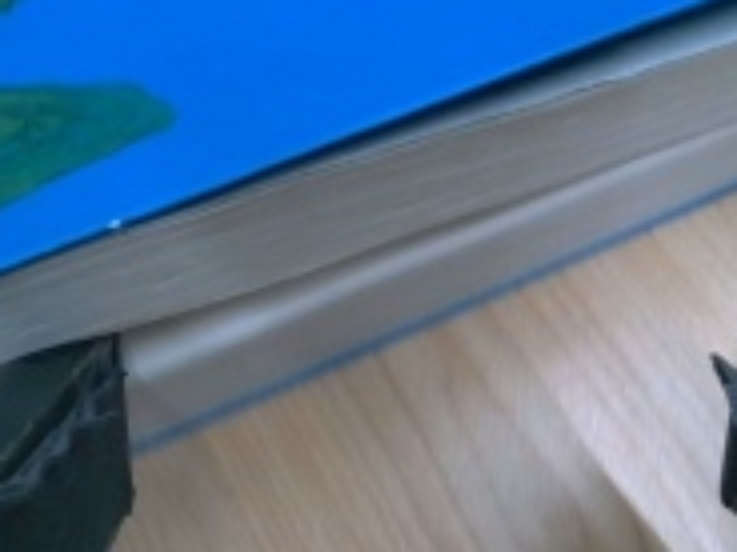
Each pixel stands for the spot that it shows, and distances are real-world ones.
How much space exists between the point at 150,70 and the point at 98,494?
0.045 m

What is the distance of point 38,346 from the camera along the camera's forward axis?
0.247 ft

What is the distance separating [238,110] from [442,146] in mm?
22

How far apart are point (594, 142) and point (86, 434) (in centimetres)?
6.8

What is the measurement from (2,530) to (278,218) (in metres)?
0.041

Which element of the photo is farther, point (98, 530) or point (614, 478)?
point (614, 478)

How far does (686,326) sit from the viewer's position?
12.6cm

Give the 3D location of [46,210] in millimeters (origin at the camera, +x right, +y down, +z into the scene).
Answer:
(-30, -6, 82)

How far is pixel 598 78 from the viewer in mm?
98

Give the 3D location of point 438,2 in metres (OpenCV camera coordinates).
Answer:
(0.008, -0.031, 0.100)

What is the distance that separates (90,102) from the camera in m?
0.090

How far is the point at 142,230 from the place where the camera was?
3.22 inches

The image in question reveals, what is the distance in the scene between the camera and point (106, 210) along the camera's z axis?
0.268 ft

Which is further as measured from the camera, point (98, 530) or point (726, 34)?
point (726, 34)

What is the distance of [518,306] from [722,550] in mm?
42

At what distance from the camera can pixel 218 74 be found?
0.304ft

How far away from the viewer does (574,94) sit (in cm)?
9.7

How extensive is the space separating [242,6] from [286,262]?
3.0cm

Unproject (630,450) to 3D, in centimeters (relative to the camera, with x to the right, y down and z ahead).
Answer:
(3.5, 2.3, 11.6)

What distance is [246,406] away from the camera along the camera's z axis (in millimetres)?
114

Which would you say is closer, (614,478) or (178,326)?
(178,326)
